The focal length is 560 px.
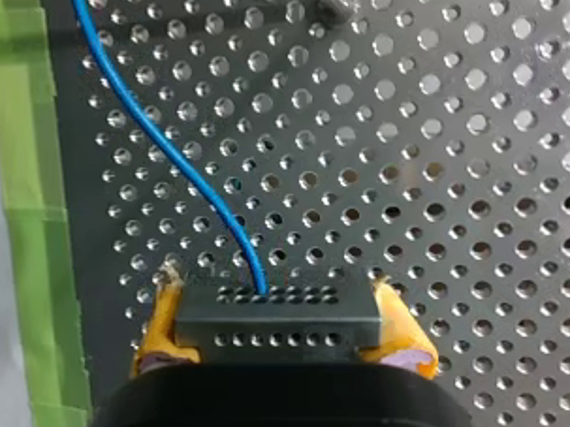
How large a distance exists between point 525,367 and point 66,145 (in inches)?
10.50

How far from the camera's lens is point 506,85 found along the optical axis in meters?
0.258

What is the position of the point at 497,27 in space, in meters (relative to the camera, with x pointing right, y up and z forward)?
(0.093, 0.082, 0.254)

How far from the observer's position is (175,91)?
0.289 metres

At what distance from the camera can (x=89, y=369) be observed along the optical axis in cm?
33.8

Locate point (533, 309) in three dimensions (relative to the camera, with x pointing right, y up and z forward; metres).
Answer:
(0.119, -0.046, 0.277)

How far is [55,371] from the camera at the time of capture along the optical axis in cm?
34.3

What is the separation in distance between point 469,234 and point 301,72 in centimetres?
11.2

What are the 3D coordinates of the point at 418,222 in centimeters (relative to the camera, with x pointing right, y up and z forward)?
(6.5, -0.5, 27.9)

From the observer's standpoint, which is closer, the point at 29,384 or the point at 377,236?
the point at 377,236

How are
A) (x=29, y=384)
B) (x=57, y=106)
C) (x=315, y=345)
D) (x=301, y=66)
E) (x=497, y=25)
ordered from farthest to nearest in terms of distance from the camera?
(x=29, y=384) → (x=57, y=106) → (x=301, y=66) → (x=497, y=25) → (x=315, y=345)

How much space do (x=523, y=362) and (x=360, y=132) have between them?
14.2 cm

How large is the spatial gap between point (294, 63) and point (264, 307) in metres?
0.185

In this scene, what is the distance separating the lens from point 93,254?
32.0 centimetres

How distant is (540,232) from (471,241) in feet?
0.101

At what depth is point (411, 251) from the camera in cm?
28.2

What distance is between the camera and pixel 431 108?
26.7cm

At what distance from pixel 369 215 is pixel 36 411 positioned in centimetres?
24.5

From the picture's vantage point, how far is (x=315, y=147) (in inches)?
11.06

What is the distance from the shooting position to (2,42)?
0.303 metres

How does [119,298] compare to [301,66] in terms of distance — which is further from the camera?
[119,298]

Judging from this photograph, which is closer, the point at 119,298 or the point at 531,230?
the point at 531,230

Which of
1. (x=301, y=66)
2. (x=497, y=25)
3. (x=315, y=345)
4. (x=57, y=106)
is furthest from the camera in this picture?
(x=57, y=106)
